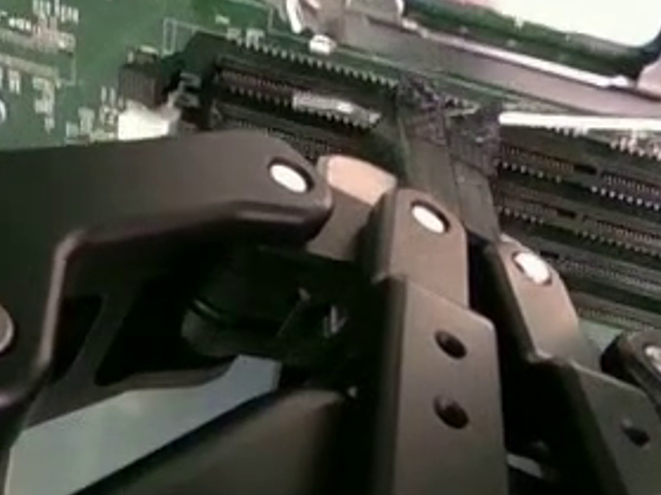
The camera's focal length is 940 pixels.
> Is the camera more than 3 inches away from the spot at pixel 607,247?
yes
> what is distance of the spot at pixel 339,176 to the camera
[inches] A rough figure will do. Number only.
5
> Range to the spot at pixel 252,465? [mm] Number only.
79
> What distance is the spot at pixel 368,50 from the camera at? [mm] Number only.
163
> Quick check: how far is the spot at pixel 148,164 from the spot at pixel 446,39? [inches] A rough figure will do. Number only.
3
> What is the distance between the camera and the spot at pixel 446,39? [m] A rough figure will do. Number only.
0.15
